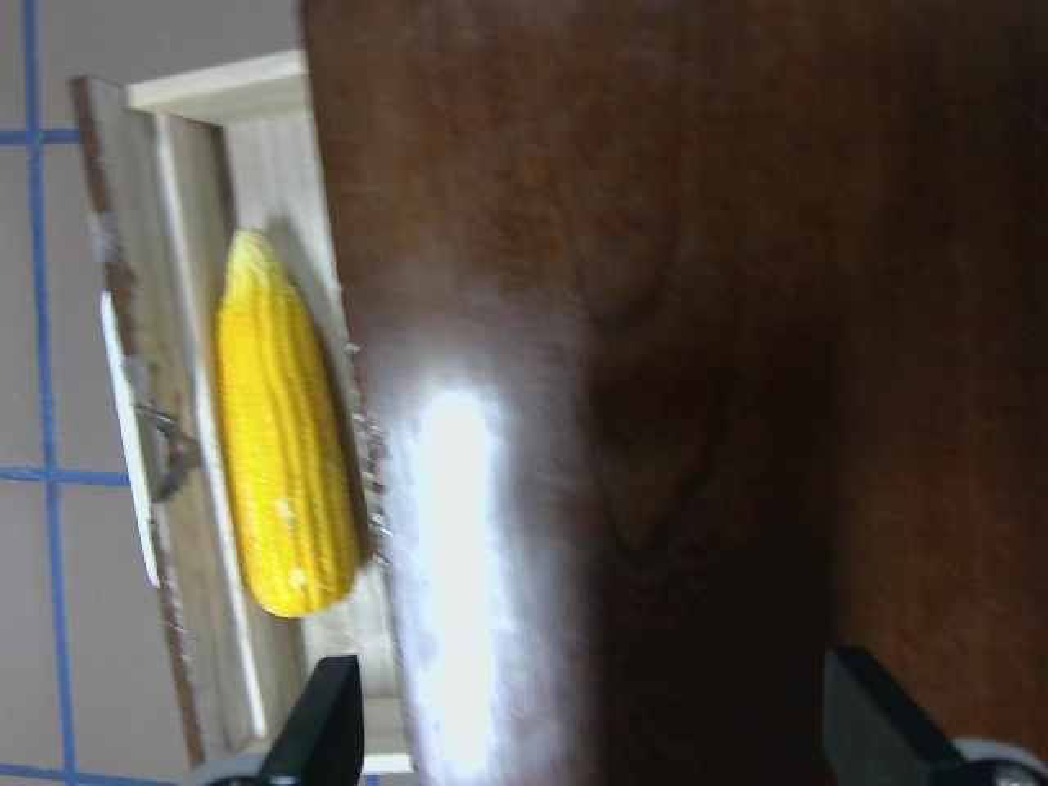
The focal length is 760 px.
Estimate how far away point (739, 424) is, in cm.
27.1
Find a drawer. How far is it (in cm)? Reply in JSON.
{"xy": [202, 154], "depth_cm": 36.2}
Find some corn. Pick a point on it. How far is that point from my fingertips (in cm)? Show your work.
Where the fingertips would meet: at (587, 668), depth ≈ 16.0 cm
Corn: at (285, 467), depth ≈ 34.2 cm
Forward = object depth - fingertip depth = 34.2 - 16.0 = 18.2 cm
Right of the fingertips ≈ -12.2 cm
Down from the fingertips ≈ -2.5 cm
Total distance = sqrt(forward^2 + right^2 + down^2) = sqrt(18.2^2 + (-12.2)^2 + (-2.5)^2) = 22.1 cm
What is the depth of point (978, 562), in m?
0.266
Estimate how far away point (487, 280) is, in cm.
27.6
